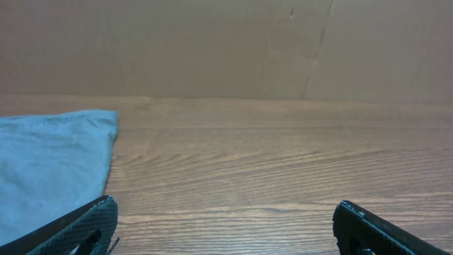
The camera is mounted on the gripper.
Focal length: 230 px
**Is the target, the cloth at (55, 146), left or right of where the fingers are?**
Left

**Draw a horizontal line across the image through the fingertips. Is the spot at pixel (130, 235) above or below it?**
Below

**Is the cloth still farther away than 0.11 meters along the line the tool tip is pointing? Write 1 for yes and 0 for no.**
1

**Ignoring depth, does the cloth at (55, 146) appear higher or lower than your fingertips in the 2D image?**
Higher

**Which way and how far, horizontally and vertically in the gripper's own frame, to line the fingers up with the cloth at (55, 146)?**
Left 0.261 meters; down 0.105 meters

